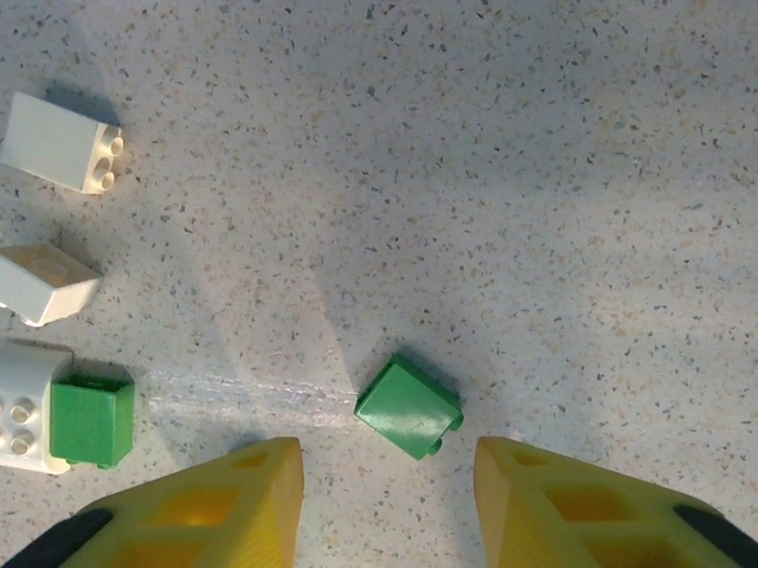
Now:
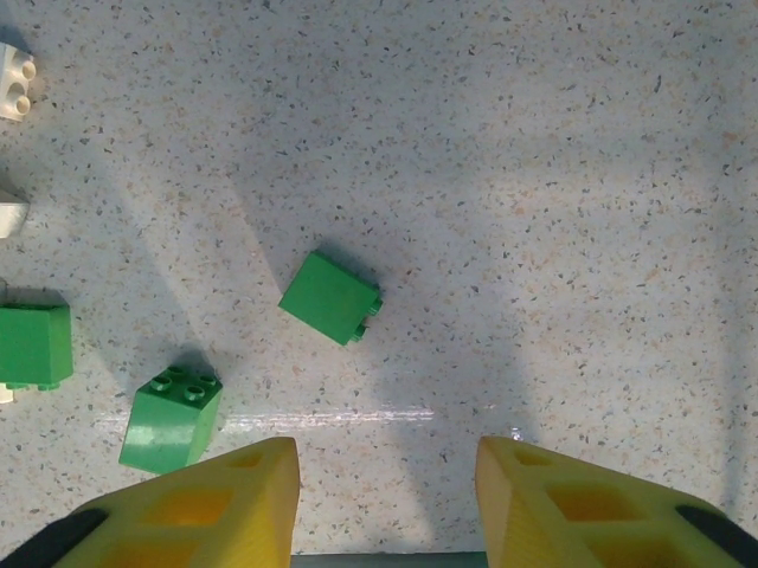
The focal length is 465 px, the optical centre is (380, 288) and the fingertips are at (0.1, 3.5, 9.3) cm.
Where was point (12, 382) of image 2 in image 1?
[72, 459]
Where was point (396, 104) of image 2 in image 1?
[500, 209]
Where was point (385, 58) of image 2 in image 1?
[494, 159]
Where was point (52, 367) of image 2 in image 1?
[114, 448]
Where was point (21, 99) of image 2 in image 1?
[107, 176]
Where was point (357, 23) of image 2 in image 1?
[468, 119]
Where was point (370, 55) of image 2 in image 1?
[478, 154]
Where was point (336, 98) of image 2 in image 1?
[436, 197]
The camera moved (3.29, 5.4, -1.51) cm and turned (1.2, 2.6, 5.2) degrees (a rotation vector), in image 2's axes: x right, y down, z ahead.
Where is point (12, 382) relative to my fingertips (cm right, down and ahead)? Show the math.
Same point in image 1: (72, 459)
Lens distortion: small
Without the rotation = (72, 459) rotated by (-1.2, -2.6, -5.2) degrees = (56, 505)
Disparity in y = 505 - 382 = 123 px
Pixels from centre = 505 - 288 = 217 px
Depth = (focal length * move down - pixels from centre * move ahead) / disparity = (465 * 5.4 - 217 * (-1.51)) / 123 = (2511 - (-327.67)) / 123 = 2838.67 / 123 = 23.1 cm
Right of the camera: about -18.6 cm
Down from the camera: about 4.7 cm
From the fingertips = (right, down, depth) - fingertips = (-18.6, 4.7, 23.1) - (0.1, 3.5, 9.3) = (-18.7, 1.2, 13.8) cm
Between the fingers? no
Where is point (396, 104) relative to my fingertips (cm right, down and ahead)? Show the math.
Same point in image 1: (500, 209)
Lens distortion: small
Without the rotation = (500, 209) rotated by (-1.2, -2.6, -5.2) degrees = (470, 210)
Disparity in y = 210 - 104 = 106 px
Pixels from centre = 210 - 288 = -78 px
Depth = (focal length * move down - pixels from centre * move ahead) / disparity = (465 * 5.4 - (-78) * (-1.51)) / 106 = (2511 - 117.78) / 106 = 2393.22 / 106 = 22.6 cm
Right of the camera = (x - centre x) * depth / focal length = (396 - 380) * 22.6 / 465 = 0.8 cm
Down from the camera = (y - centre y) * depth / focal length = (104 - 288) * 22.6 / 465 = -8.9 cm
From the fingertips = (right, down, depth) - fingertips = (0.8, -8.9, 22.6) - (0.1, 3.5, 9.3) = (0.7, -12.4, 13.3) cm
Between the fingers? no
